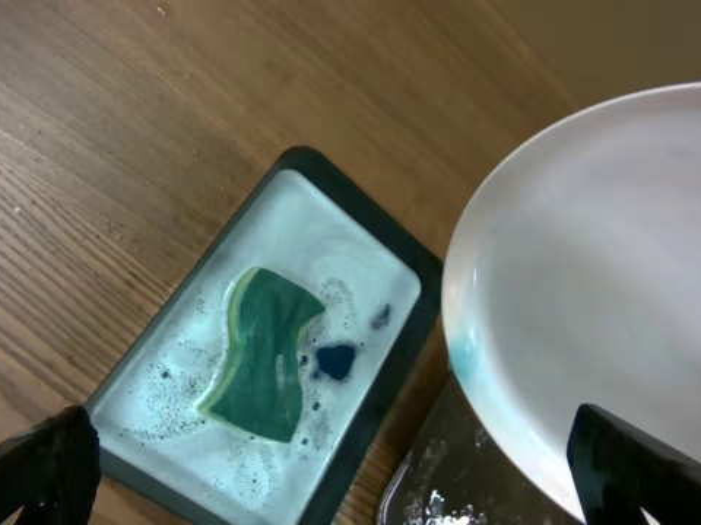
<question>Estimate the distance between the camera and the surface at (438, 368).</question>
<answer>44.7cm.</answer>
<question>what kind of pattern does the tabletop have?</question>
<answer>brown wood grain</answer>
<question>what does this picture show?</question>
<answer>A wrist camera view of a dishwashing setup, with a sponge in a soapy tray next to a big white plate or shallow bowl.</answer>
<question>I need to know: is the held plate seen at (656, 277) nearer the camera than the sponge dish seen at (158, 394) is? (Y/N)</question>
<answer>Y.</answer>
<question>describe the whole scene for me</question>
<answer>A dark-rimmed rectangular tray of soapy liquid sits on a wooden surface with a green sponge in it. A large white plate or shallow bowl is on the right, partly out of frame, above a dark glossy wet-looking object. Black gripper fingers show at the lower left and lower right.</answer>
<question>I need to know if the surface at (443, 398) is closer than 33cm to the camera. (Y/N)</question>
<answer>N.</answer>
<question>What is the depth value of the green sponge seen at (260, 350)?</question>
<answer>35.8cm.</answer>
